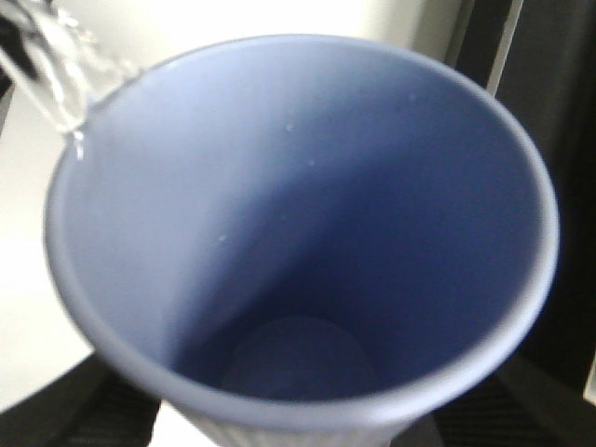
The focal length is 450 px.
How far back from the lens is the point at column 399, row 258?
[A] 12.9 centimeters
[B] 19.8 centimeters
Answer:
A
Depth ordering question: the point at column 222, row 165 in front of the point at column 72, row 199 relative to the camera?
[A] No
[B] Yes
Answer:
A
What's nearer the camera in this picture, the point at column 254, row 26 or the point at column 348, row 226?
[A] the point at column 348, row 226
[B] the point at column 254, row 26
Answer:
A
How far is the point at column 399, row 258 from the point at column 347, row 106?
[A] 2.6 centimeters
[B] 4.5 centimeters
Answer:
B
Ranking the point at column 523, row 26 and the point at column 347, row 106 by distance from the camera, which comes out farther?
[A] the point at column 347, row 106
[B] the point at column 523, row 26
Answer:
B
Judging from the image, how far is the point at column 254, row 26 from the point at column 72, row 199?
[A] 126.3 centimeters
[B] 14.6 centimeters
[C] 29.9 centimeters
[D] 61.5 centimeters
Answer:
C
